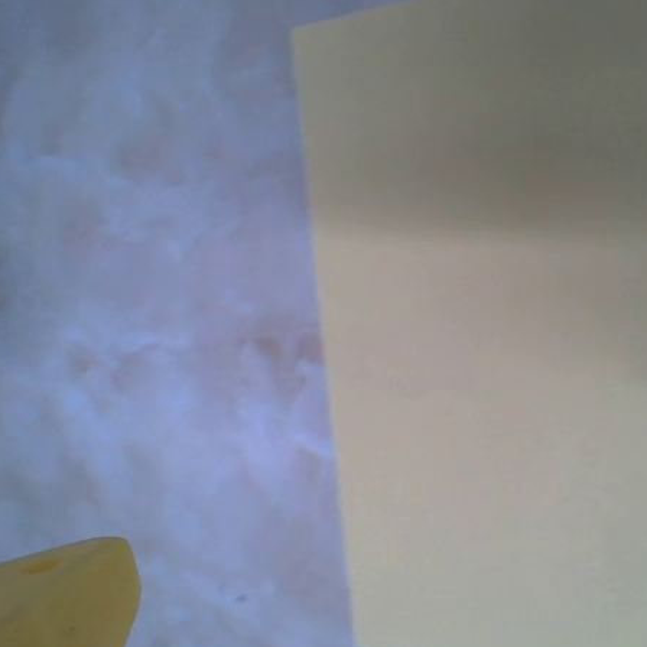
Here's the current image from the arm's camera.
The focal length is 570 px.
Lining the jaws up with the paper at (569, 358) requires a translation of 37mm to the right and 12mm up.
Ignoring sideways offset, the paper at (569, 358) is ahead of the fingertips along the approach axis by 52mm.
